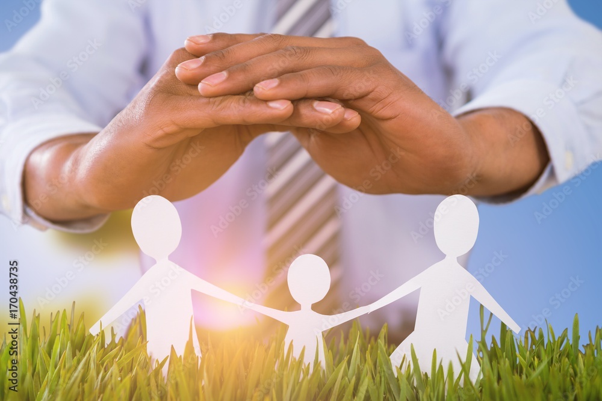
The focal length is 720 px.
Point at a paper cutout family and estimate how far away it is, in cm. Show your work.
Pixel: (310, 291)
Edges: (132, 288), (502, 309)
Apparent size = sqrt((502 - 132)^2 + (309 - 288)^2) = 371 px
Actual size: about 21.7 cm
Depth = focal length * actual size / apparent size = 720 * 21.7 / 371 = 42.1 cm
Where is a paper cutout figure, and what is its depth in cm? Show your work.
Pixel: (445, 294)
Edges: (427, 371), (462, 196)
Apparent size = sqrt((462 - 427)^2 + (371 - 196)^2) = 178 px
Actual size: about 10.4 cm
Depth = focal length * actual size / apparent size = 720 * 10.4 / 178 = 42.1 cm
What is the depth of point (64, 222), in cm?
57.3
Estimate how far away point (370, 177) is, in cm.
51.6
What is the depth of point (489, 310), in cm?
42.7
